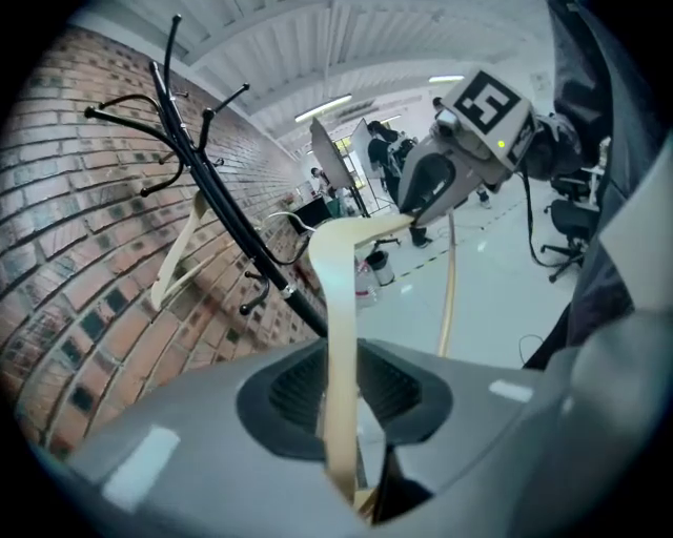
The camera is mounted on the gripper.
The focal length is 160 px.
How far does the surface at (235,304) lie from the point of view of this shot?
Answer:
49.5 centimeters
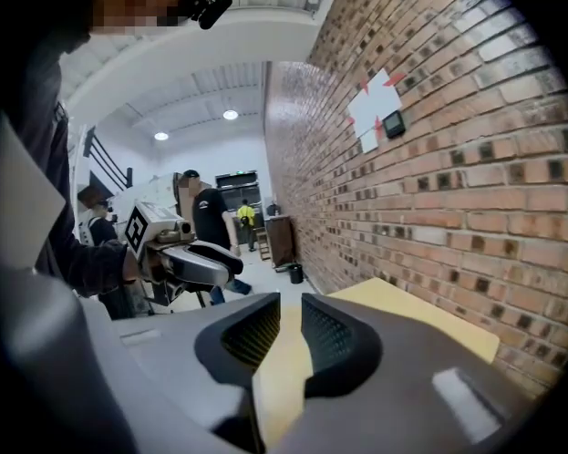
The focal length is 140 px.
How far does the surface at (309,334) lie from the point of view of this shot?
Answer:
9.3 centimeters
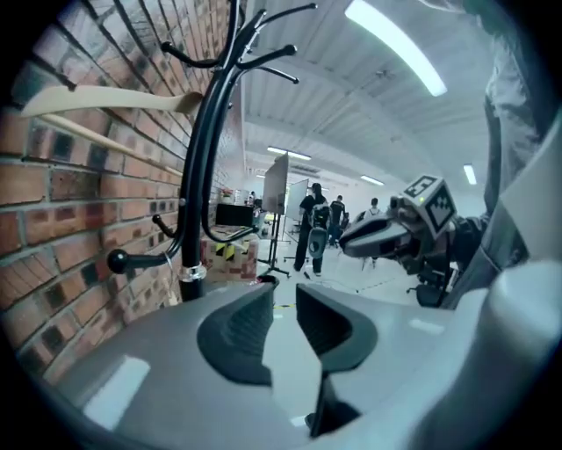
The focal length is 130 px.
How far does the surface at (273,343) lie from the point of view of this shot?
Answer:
83.7 centimeters
